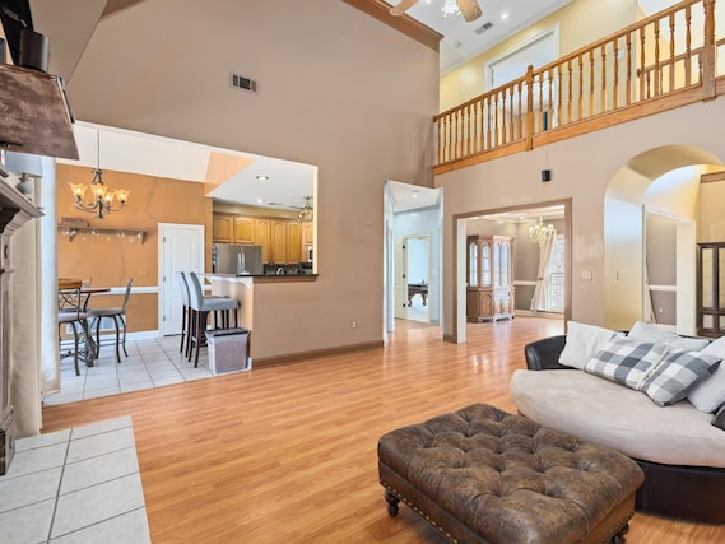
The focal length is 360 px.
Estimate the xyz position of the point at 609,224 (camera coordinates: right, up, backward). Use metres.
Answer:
(2.95, 0.56, -4.31)

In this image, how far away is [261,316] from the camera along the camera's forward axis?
4539mm

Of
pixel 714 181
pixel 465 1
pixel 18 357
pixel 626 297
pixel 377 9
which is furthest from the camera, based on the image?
pixel 714 181

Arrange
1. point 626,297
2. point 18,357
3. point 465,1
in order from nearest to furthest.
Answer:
point 18,357 < point 465,1 < point 626,297

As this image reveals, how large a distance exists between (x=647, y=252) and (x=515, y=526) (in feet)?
27.2

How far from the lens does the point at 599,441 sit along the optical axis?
1858 millimetres

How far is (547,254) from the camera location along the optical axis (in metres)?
9.35

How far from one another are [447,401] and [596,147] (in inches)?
139

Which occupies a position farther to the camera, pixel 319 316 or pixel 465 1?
pixel 319 316

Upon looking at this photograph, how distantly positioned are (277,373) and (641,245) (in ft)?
16.4

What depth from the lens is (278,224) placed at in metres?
8.74

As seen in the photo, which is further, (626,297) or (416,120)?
(416,120)

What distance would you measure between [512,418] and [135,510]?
200cm

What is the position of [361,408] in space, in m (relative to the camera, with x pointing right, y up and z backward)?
(-0.01, -1.21, -3.21)

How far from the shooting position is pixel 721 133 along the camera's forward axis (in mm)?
3463

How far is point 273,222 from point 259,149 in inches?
167

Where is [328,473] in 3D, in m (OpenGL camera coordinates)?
(-0.21, -1.21, -2.18)

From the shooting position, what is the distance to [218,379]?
4.05 metres

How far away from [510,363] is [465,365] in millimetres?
609

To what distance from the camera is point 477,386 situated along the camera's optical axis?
379cm

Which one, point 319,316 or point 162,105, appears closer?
point 162,105

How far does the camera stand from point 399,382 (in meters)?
3.92

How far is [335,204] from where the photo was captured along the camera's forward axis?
5.18 meters
